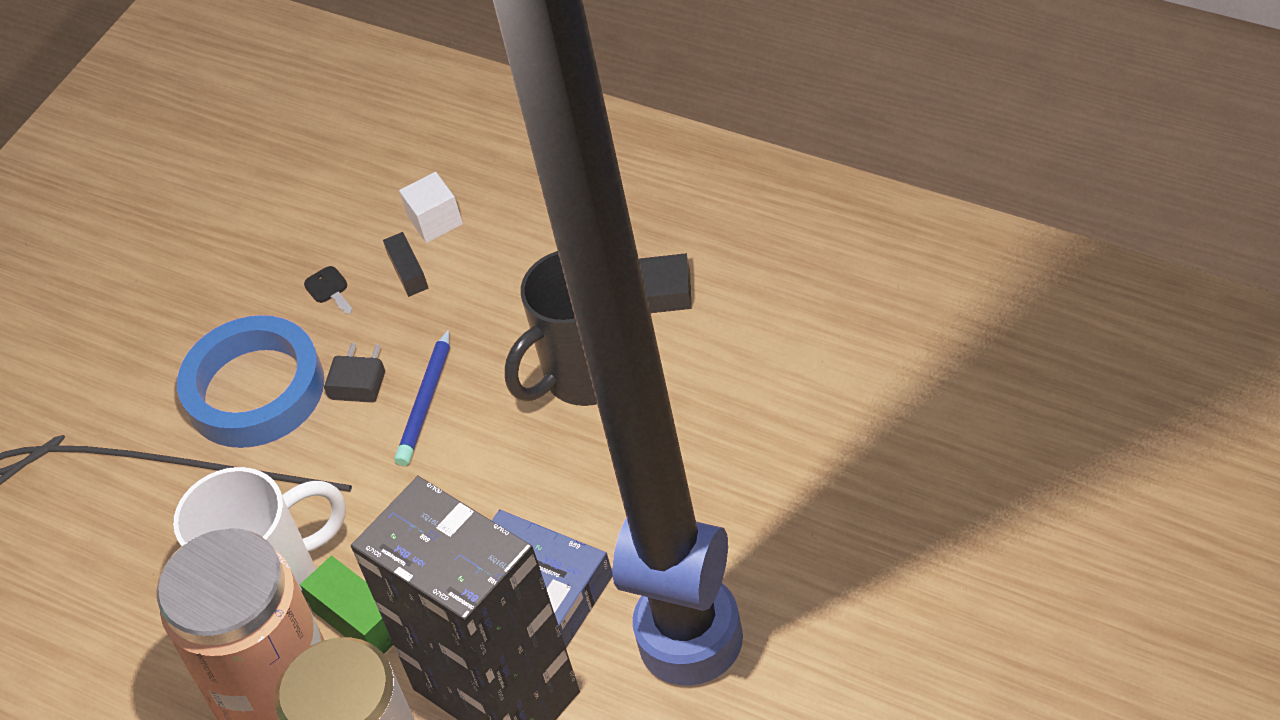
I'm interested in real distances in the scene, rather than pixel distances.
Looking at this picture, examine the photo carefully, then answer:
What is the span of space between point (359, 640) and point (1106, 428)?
1.730 ft

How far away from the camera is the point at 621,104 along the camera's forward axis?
1.82m

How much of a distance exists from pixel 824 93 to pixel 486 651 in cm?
147.8

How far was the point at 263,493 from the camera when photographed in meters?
1.55

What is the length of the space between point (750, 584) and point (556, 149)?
49.4 cm

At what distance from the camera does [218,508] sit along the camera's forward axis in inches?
61.28

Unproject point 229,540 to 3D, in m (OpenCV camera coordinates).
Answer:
(-0.258, 0.113, 1.445)

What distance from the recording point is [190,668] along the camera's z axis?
4.757 feet

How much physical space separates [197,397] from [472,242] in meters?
0.24

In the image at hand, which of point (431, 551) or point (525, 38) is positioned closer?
point (525, 38)

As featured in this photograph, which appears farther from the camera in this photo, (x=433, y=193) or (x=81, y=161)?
(x=81, y=161)

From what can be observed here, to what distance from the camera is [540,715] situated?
4.809ft

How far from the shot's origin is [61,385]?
1.73 meters

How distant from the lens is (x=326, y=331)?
1.72 metres

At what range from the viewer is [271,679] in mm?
1450

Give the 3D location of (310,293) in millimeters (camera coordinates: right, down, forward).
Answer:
(-250, -50, 1744)

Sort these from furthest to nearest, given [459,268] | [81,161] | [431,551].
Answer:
[81,161] > [459,268] > [431,551]

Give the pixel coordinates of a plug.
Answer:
(355, 377)
